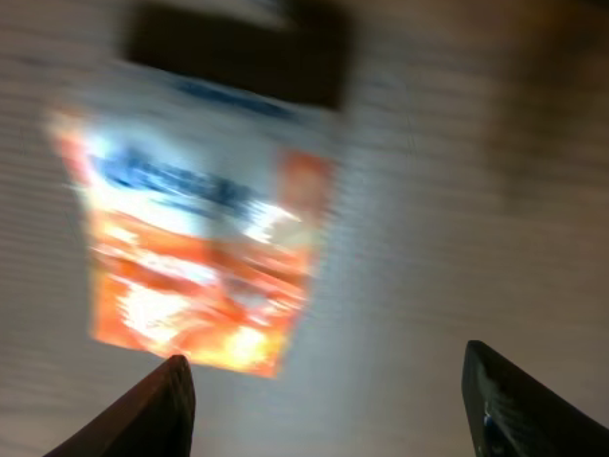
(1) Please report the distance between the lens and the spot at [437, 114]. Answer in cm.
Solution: About 10.1 cm from the camera.
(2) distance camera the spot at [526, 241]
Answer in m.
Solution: Approximately 0.122 m.
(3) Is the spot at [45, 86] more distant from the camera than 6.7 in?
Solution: No
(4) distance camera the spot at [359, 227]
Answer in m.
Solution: 0.125 m.
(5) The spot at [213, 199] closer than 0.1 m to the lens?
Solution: Yes
